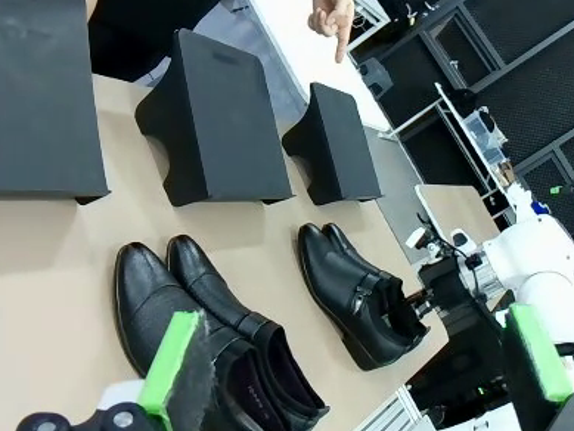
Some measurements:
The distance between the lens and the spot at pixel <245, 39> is 2783mm.
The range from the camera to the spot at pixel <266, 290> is 775mm.
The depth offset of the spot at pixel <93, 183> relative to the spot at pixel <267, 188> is -273mm.
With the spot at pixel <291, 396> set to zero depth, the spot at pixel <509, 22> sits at 3724mm.
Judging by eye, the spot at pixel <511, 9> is 4257mm from the camera.
